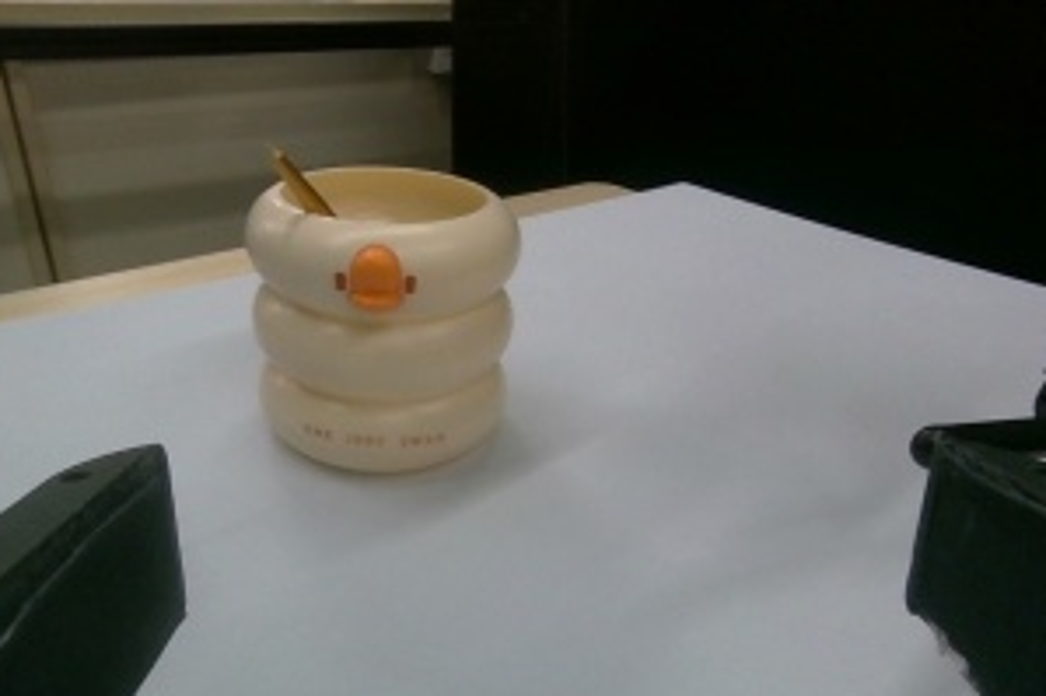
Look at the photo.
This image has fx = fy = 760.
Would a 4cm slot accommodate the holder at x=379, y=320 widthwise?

No

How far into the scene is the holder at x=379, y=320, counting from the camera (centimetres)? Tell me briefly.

Depth: 25.8cm.

